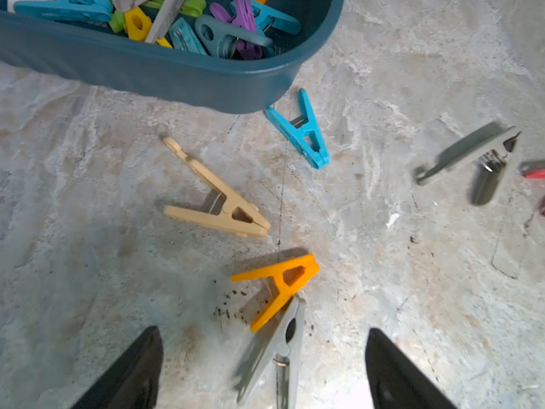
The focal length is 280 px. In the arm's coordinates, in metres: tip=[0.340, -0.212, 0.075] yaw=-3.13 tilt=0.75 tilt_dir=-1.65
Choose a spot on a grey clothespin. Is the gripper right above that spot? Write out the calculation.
Grey clothespin: pixel (280, 354)
Spot straight below the gripper: (254, 304)
Gap right in the picture ≈ 0.014 m
Gap up in the picture ≈ -0.023 m
Picture right, in the arm's axes = (cos(yaw), sin(yaw)) = (cos(-3.13), sin(-3.13)) = (-1.000, -0.012)
Picture up, in the arm's axes = (-sin(yaw), cos(yaw)) = (0.012, -1.000)
Move = gap right × picture right + gap up × picture up = 0.014 × (-1.000, -0.012) + (-0.023) × (0.012, -1.000) = (-0.014, 0.023) m
Target = tip + move = (0.340, -0.212) + (-0.014, 0.023) = (0.326, -0.189) m
Distance to move = √((-0.014)² + 0.023²) = 0.027 m
Lined up (within 0.02 m)? 0.027 ≥ 0.02, so no
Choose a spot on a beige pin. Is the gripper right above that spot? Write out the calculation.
Beige pin: pixel (233, 205)
Spot straight below the gripper: (254, 304)
Gap right in the picture ≈ -0.013 m
Gap up in the picture ≈ 0.049 m
Picture right, in the arm's axes = (cos(yaw), sin(yaw)) = (cos(-3.13), sin(-3.13)) = (-1.000, -0.012)
Picture up, in the arm's axes = (-sin(yaw), cos(yaw)) = (0.012, -1.000)
Move = gap right × picture right + gap up × picture up = -0.013 × (-1.000, -0.012) + 0.049 × (0.012, -1.000) = (0.014, -0.049) m
Target = tip + move = (0.340, -0.212) + (0.014, -0.049) = (0.354, -0.261) m
Distance to move = √(0.014² + (-0.049)²) = 0.051 m
Lined up (within 0.02 m)? 0.051 ≥ 0.02, so no
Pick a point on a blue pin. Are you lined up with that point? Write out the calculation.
Blue pin: pixel (303, 131)
Spot straight below the gripper: (254, 304)
Gap right in the picture ≈ 0.029 m
Gap up in the picture ≈ 0.094 m
Picture right, in the arm's axes = (cos(yaw), sin(yaw)) = (cos(-3.13), sin(-3.13)) = (-1.000, -0.012)
Picture up, in the arm's axes = (-sin(yaw), cos(yaw)) = (0.012, -1.000)
Move = gap right × picture right + gap up × picture up = 0.029 × (-1.000, -0.012) + 0.094 × (0.012, -1.000) = (-0.028, -0.094) m
Target = tip + move = (0.340, -0.212) + (-0.028, -0.094) = (0.312, -0.306) m
Distance to move = √((-0.028)² + (-0.094)²) = 0.098 m
Lined up (within 0.02 m)? 0.098 ≥ 0.02, so no
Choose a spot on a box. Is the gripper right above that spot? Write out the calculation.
Box: pixel (109, 61)
Spot straight below the gripper: (254, 304)
Gap right in the picture ≈ -0.072 m
Gap up in the picture ≈ 0.106 m
Picture right, in the arm's axes = (cos(yaw), sin(yaw)) = (cos(-3.13), sin(-3.13)) = (-1.000, -0.012)
Picture up, in the arm's axes = (-sin(yaw), cos(yaw)) = (0.012, -1.000)
Move = gap right × picture right + gap up × picture up = -0.072 × (-1.000, -0.012) + 0.106 × (0.012, -1.000) = (0.073, -0.105) m
Target = tip + move = (0.340, -0.212) + (0.073, -0.105) = (0.413, -0.317) m
Distance to move = √(0.073² + (-0.105)²) = 0.128 m
Lined up (within 0.02 m)? 0.128 ≥ 0.02, so no
